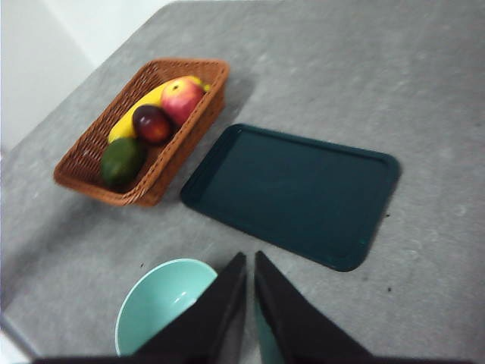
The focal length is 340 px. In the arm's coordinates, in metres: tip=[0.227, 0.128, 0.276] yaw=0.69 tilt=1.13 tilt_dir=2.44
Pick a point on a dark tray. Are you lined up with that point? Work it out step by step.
Dark tray: pixel (295, 194)
Going straight down, the gripper lands: below the picture
Gap right in the picture ≈ -0.022 m
Gap up in the picture ≈ 0.218 m
Picture right, in the arm's axes = (cos(yaw), sin(yaw)) = (cos(0.69), sin(0.69)) = (0.771, 0.637)
Picture up, in the arm's axes = (-sin(yaw), cos(yaw)) = (-0.637, 0.771)
Move = gap right × picture right + gap up × picture up = -0.022 × (0.771, 0.637) + 0.218 × (-0.637, 0.771) = (-0.156, 0.154) m
Target = tip + move = (0.227, 0.128) + (-0.156, 0.154) = (0.071, 0.282) m
Distance to move = √((-0.156)² + 0.154²) = 0.219 m
Lined up (within 0.02 m)? 0.219 ≥ 0.02, so no
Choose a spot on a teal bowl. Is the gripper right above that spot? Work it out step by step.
Teal bowl: pixel (156, 302)
Going straight down, the gripper lands: below the picture
Gap right in the picture ≈ -0.189 m
Gap up in the picture ≈ 0.091 m
Picture right, in the arm's axes = (cos(yaw), sin(yaw)) = (cos(0.69), sin(0.69)) = (0.771, 0.637)
Picture up, in the arm's axes = (-sin(yaw), cos(yaw)) = (-0.637, 0.771)
Move = gap right × picture right + gap up × picture up = -0.189 × (0.771, 0.637) + 0.091 × (-0.637, 0.771) = (-0.204, -0.050) m
Target = tip + move = (0.227, 0.128) + (-0.204, -0.050) = (0.023, 0.078) m
Distance to move = √((-0.204)² + (-0.050)²) = 0.210 m
Lined up (within 0.02 m)? 0.210 ≥ 0.02, so no
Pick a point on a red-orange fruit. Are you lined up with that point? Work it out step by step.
Red-orange fruit: pixel (182, 98)
Going straight down, the gripper lands: below the picture
Gap right in the picture ≈ -0.166 m
Gap up in the picture ≈ 0.382 m
Picture right, in the arm's axes = (cos(yaw), sin(yaw)) = (cos(0.69), sin(0.69)) = (0.771, 0.637)
Picture up, in the arm's axes = (-sin(yaw), cos(yaw)) = (-0.637, 0.771)
Move = gap right × picture right + gap up × picture up = -0.166 × (0.771, 0.637) + 0.382 × (-0.637, 0.771) = (-0.371, 0.189) m
Target = tip + move = (0.227, 0.128) + (-0.371, 0.189) = (-0.144, 0.317) m
Distance to move = √((-0.371)² + 0.189²) = 0.416 m
Lined up (within 0.02 m)? 0.416 ≥ 0.02, so no
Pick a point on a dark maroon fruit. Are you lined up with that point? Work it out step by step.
Dark maroon fruit: pixel (151, 123)
Going straight down, the gripper lands: below the picture
Gap right in the picture ≈ -0.219 m
Gap up in the picture ≈ 0.352 m
Picture right, in the arm's axes = (cos(yaw), sin(yaw)) = (cos(0.69), sin(0.69)) = (0.771, 0.637)
Picture up, in the arm's axes = (-sin(yaw), cos(yaw)) = (-0.637, 0.771)
Move = gap right × picture right + gap up × picture up = -0.219 × (0.771, 0.637) + 0.352 × (-0.637, 0.771) = (-0.393, 0.132) m
Target = tip + move = (0.227, 0.128) + (-0.393, 0.132) = (-0.166, 0.260) m
Distance to move = √((-0.393)² + 0.132²) = 0.415 m
Lined up (within 0.02 m)? 0.415 ≥ 0.02, so no
